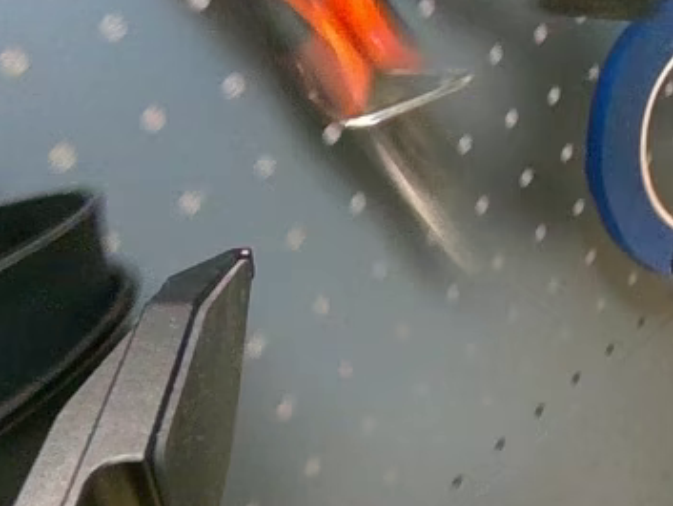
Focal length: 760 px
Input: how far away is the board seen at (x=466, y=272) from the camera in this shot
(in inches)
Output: It's about 10.5 in away.
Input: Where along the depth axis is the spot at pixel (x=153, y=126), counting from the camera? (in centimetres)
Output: Roughly 20.4 cm from the viewpoint.
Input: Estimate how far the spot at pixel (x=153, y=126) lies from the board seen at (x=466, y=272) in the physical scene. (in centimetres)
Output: Roughly 12.0 cm in a straight line.
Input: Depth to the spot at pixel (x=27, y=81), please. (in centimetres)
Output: I'd say 19.0 cm.
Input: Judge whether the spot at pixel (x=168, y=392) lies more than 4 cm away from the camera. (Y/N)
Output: Y
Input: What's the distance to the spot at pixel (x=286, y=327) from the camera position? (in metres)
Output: Estimated at 0.233 m.
